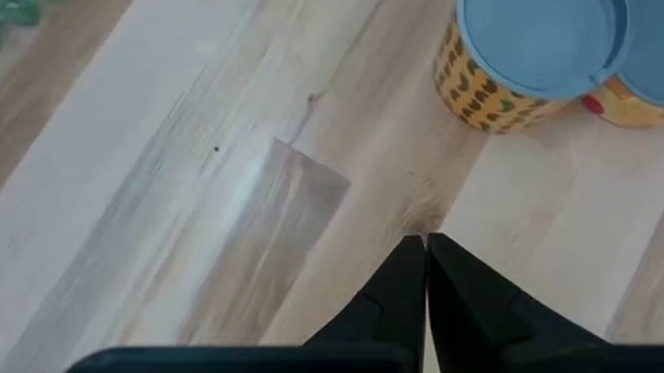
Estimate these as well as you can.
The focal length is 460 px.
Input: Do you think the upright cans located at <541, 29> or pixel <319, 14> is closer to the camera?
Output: Between the upright cans located at <541, 29> and pixel <319, 14>, the one that comes first in depth is the upright cans located at <541, 29>.
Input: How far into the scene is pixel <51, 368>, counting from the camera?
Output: Pixel <51, 368> is at a depth of 8.1 in.
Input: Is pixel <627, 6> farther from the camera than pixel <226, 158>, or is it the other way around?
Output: Given pixel <627, 6> and pixel <226, 158>, the farther one from the lens is pixel <226, 158>.
